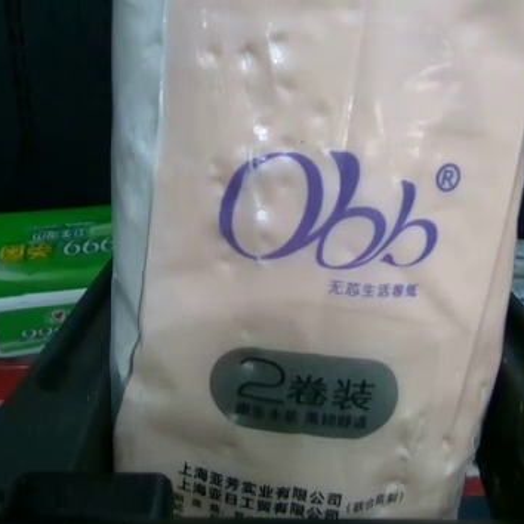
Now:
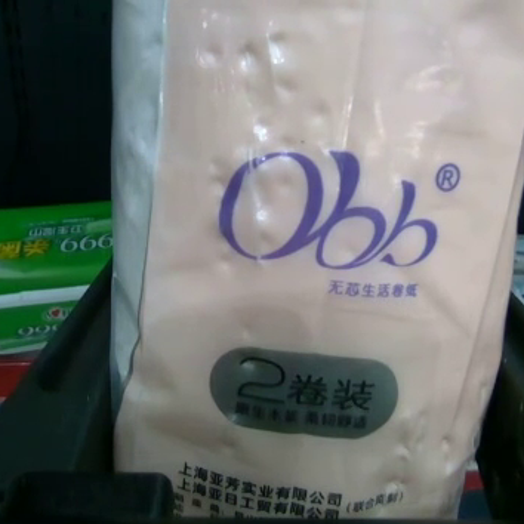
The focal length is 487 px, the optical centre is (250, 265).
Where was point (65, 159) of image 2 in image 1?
[68, 164]
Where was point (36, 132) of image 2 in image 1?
[39, 138]
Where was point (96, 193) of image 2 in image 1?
[99, 197]
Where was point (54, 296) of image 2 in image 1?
[56, 299]
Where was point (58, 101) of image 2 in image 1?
[61, 108]
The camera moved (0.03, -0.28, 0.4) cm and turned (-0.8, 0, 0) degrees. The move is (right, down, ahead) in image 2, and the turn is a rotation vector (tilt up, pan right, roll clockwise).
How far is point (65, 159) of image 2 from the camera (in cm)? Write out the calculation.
Same point in image 1: (68, 164)
Lens distortion: small
With the camera's turn undone = (68, 164) rotated by (0.8, 0, 0) degrees = (67, 157)
Shift in x = 67 - 65 = 2 px, too small to triangulate
Depth ≈ 54.0 cm
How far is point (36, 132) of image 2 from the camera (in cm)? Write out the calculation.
Same point in image 1: (39, 138)
Lens distortion: small
With the camera's turn undone = (39, 138) rotated by (0.8, 0, 0) degrees = (38, 131)
Shift in x = 38 - 36 = 2 px, too small to triangulate
Depth ≈ 52.8 cm
